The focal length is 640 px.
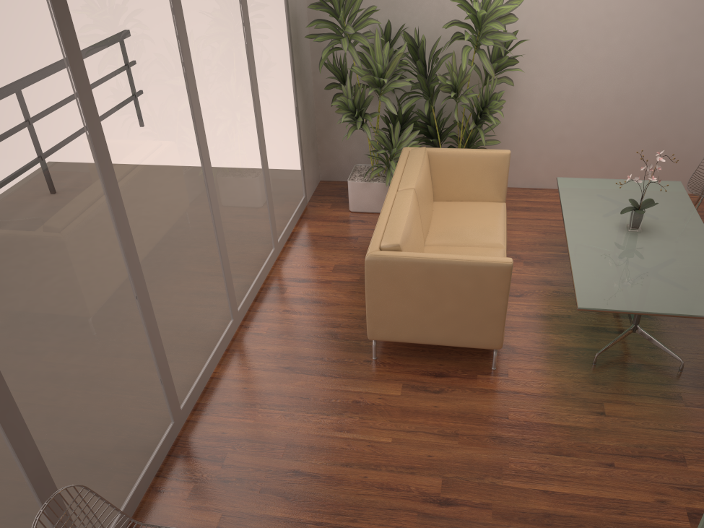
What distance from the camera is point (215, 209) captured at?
4084 millimetres

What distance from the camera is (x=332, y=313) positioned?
4.70 metres

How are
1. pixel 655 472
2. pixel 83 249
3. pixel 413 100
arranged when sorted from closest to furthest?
pixel 83 249
pixel 655 472
pixel 413 100

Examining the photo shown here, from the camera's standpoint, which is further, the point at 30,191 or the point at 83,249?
the point at 83,249

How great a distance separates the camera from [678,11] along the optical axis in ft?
17.8

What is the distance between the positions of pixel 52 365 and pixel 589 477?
8.76ft

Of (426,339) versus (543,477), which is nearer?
(543,477)

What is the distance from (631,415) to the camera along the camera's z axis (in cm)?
366

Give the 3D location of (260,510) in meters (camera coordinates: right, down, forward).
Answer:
(-0.48, 1.27, 3.20)

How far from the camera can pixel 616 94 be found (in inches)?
229

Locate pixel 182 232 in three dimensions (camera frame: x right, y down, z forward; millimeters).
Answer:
(-962, -177, 3650)

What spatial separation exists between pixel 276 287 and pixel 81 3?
2.70 metres

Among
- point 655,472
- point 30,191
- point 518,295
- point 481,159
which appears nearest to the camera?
point 30,191

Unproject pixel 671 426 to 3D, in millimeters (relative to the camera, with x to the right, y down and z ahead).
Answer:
(1829, 927, 3570)

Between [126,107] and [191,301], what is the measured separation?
1.22m

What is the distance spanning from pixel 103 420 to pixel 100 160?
1178 mm

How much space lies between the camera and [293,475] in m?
3.39

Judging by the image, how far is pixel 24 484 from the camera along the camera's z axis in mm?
2392

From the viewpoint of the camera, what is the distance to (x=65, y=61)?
2594 mm

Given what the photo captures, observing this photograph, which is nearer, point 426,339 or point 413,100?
point 426,339

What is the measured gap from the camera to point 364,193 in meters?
6.00

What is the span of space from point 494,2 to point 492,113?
2.91 feet

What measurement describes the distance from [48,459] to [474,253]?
119 inches
